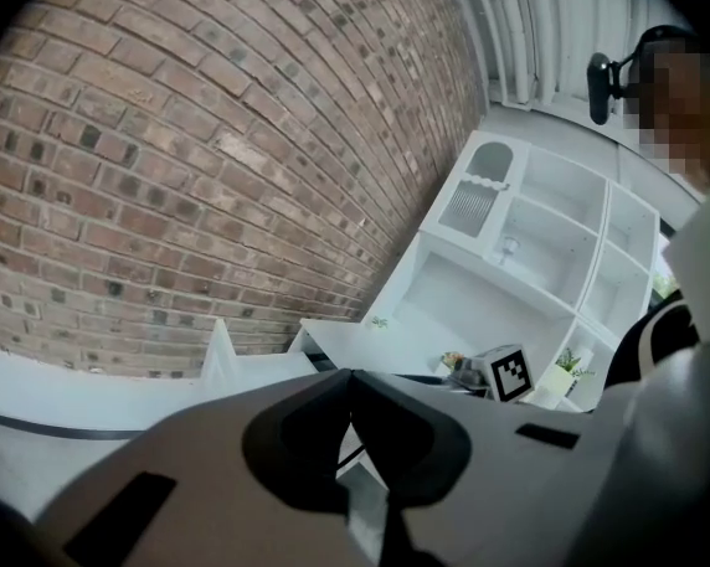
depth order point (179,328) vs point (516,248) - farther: Point (516,248)
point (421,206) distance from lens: 38.7 in
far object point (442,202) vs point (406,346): Point (406,346)
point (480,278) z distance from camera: 34.2 in
